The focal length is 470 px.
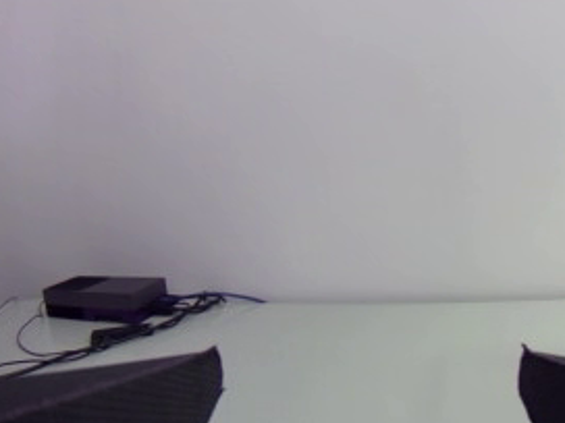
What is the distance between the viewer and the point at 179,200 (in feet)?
2.91

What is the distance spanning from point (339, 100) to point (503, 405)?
21.40 inches

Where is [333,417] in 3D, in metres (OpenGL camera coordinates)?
(0.045, -0.205, -0.434)

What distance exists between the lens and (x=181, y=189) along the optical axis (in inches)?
34.77

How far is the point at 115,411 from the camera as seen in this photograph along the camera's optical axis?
0.07 metres

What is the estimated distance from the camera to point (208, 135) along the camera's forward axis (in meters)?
0.85

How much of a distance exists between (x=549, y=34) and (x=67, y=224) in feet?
3.38

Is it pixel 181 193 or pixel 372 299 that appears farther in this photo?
pixel 181 193

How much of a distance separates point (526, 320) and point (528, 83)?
0.38 meters

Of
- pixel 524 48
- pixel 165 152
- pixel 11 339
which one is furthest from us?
pixel 165 152

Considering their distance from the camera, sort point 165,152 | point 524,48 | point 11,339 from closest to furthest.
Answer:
point 524,48
point 11,339
point 165,152

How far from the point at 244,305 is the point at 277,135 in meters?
0.31

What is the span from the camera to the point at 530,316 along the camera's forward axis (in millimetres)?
628

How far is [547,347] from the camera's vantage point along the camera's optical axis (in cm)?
50.9

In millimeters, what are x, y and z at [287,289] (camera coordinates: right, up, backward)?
(8, -140, -844)

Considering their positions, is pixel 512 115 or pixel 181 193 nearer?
pixel 512 115

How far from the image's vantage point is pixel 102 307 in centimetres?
80.0

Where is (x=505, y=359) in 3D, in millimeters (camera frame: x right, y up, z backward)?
(266, -180, -503)

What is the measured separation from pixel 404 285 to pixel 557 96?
41.7cm

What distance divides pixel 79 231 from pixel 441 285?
759 mm

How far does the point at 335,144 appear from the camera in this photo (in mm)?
783

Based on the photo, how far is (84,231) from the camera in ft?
3.20

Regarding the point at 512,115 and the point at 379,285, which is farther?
the point at 379,285
